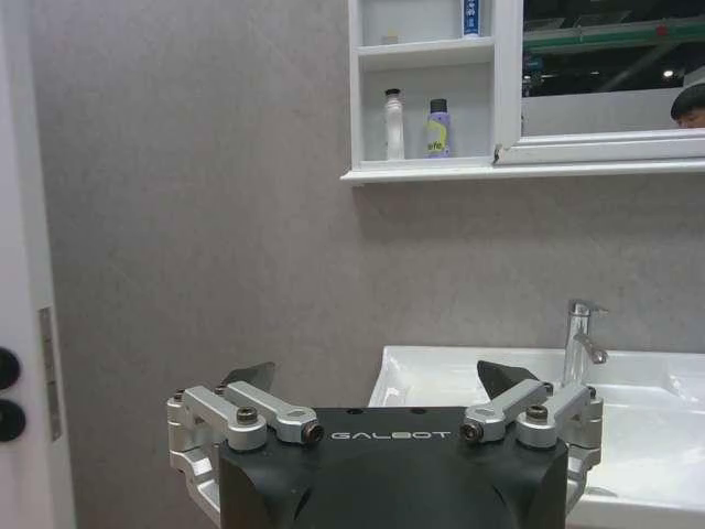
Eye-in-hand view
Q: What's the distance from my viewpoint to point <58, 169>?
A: roughly 39.6 inches
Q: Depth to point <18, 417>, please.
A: roughly 18.2 inches
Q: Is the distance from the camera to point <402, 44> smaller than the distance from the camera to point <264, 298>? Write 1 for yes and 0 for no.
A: 1
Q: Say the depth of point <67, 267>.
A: roughly 40.8 inches
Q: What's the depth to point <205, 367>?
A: roughly 40.4 inches
